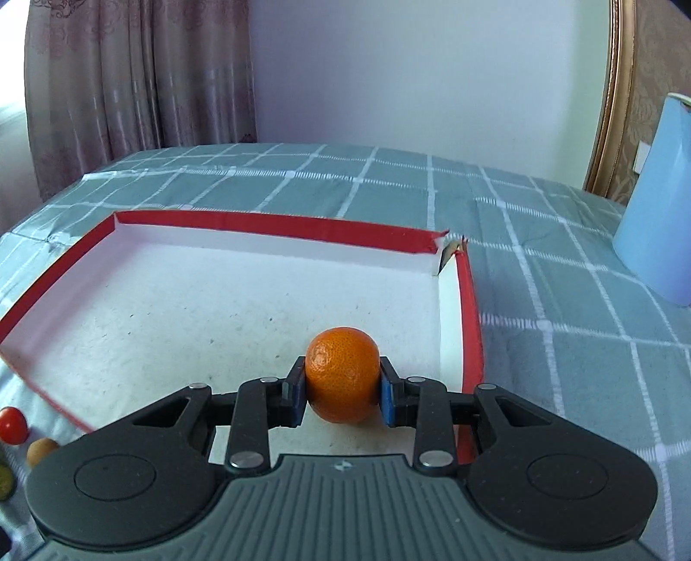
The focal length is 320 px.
Q: Looking at this photo, what's the depth of pixel [455, 347]?
A: 17.1 cm
Q: Say the depth of pixel [190, 402].
A: 7.7 cm
Q: So how far is pixel [260, 192] from pixel [323, 393]?
A: 31.1 cm
Q: Which has the lower depth value, pixel [323, 393] or pixel [242, 436]?
A: pixel [242, 436]
Q: How far is it from pixel [190, 402] over to pixel [455, 347]?
A: 14.1 cm
